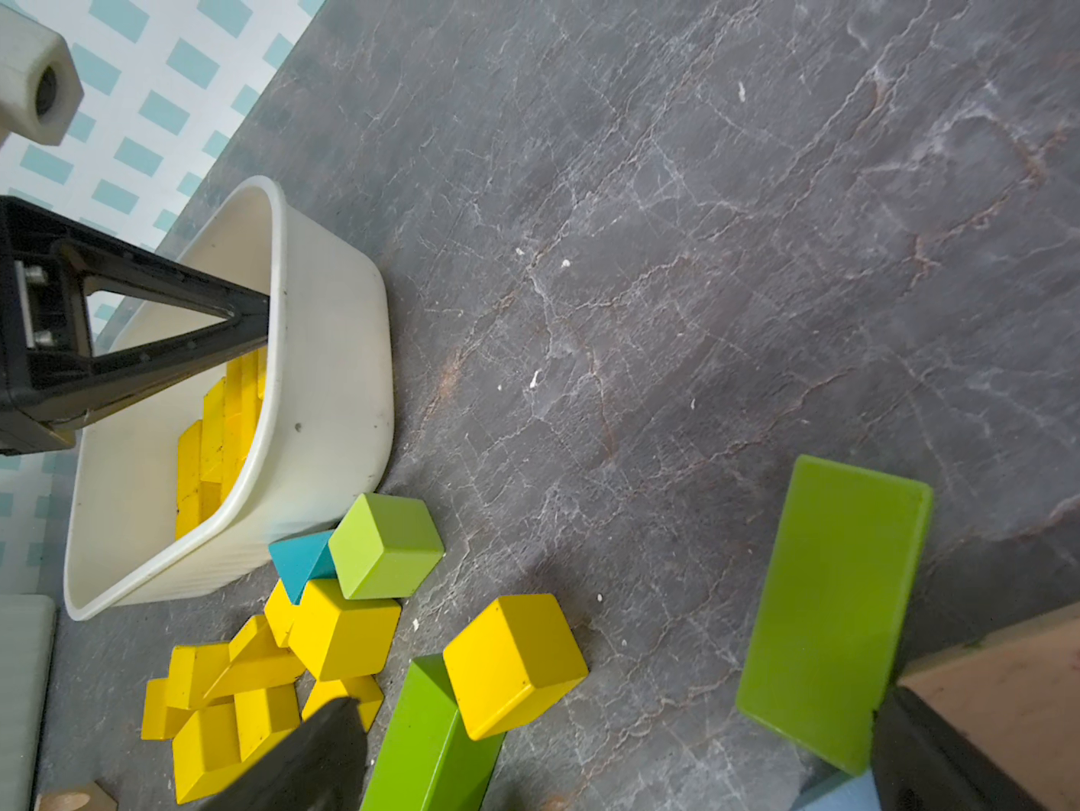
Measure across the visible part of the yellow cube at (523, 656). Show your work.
Physical size: about 4.1 cm
Edge pixels: (453, 689), (572, 634)
Size in the image = sqrt((572 - 453)^2 + (689 - 634)^2) = 131 px
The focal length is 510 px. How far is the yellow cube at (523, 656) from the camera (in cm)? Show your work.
Depth = focal length * physical size / size in the image = 510 * 4.1 / 131 = 16.0 cm
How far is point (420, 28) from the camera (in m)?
0.325
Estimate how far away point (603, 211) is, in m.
0.210
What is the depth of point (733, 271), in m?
0.173
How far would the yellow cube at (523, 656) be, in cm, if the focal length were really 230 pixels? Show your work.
Depth = focal length * physical size / size in the image = 230 * 4.1 / 131 = 7.2 cm
